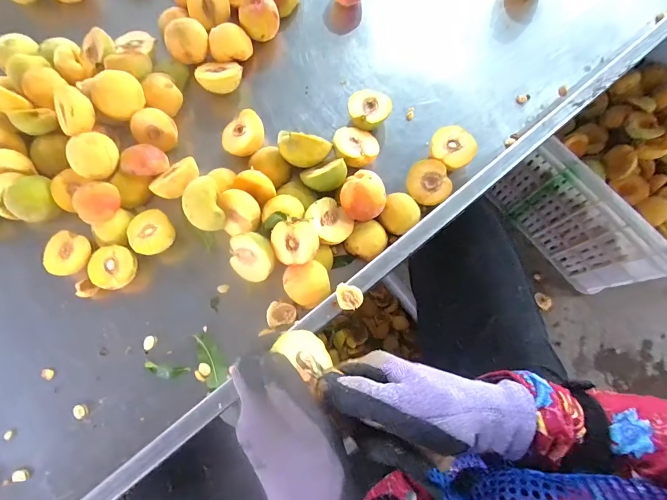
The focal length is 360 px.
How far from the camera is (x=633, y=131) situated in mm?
702

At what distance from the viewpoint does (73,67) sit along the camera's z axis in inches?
19.50

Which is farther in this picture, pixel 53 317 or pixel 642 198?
pixel 642 198

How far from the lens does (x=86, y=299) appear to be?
461 mm

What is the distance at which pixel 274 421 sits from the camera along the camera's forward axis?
25.6 cm

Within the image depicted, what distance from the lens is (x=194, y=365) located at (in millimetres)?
440

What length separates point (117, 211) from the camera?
462 millimetres

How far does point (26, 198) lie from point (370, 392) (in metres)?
0.493

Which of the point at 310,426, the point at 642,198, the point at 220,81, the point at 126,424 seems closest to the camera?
the point at 310,426

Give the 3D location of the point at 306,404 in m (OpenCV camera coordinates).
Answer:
(-0.019, 0.110, 0.259)

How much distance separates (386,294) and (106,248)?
1.359 feet

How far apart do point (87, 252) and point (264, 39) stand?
0.388 meters

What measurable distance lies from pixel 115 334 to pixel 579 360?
0.888 m

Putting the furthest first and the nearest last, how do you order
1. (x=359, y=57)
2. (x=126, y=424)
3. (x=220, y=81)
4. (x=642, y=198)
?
(x=642, y=198), (x=359, y=57), (x=220, y=81), (x=126, y=424)

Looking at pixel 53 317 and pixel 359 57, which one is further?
pixel 359 57

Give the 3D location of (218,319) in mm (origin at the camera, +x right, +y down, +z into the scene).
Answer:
(-144, 87, 455)

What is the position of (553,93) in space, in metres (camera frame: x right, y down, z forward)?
(0.322, -0.229, 0.529)

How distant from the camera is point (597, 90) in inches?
18.61

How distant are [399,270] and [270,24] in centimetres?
41.2

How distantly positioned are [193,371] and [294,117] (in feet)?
1.222

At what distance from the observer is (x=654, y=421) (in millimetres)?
263

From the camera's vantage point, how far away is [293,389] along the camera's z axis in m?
0.260

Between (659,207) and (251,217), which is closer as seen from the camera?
(251,217)
